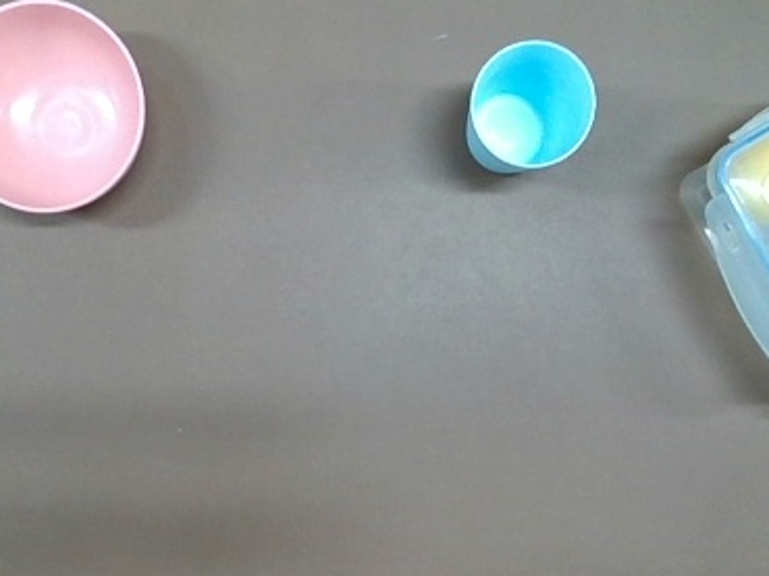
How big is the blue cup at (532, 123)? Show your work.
Actual span ≈ 8.9 cm
Endpoints: (532, 40), (532, 169)
Span in the image = 169 - 40 = 129 px
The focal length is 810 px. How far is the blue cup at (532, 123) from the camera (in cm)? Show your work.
Distance = focal length × actual span / span in the image = 810 × 8.9 / 129 = 55.9 cm
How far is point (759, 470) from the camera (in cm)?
59.3
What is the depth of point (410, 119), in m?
0.568
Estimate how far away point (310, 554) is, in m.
0.602
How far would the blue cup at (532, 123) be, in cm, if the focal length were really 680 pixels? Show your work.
Distance = focal length × actual span / span in the image = 680 × 8.9 / 129 = 46.9 cm
